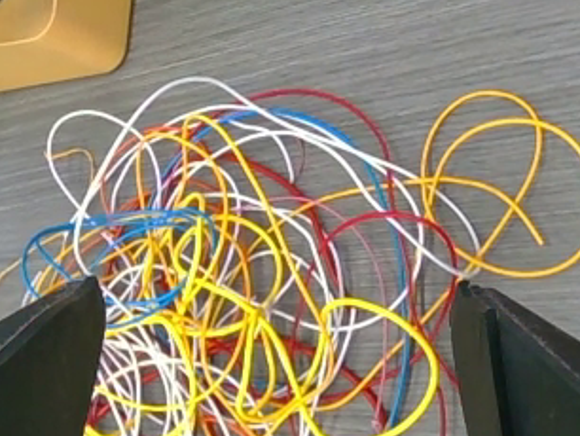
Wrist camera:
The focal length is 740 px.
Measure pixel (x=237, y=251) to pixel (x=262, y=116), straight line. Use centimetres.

~7.0 cm.

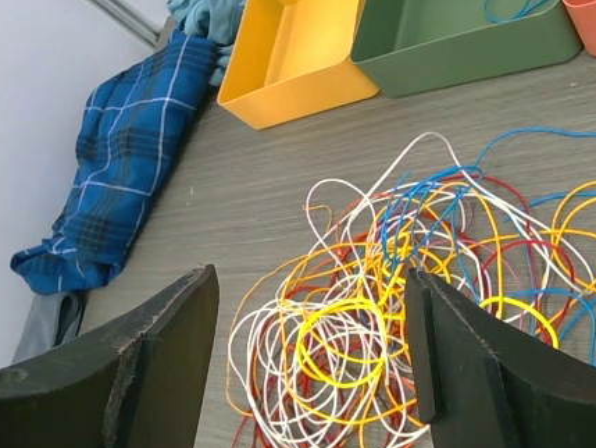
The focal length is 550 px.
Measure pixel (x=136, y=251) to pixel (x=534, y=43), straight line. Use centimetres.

~51.4 cm.

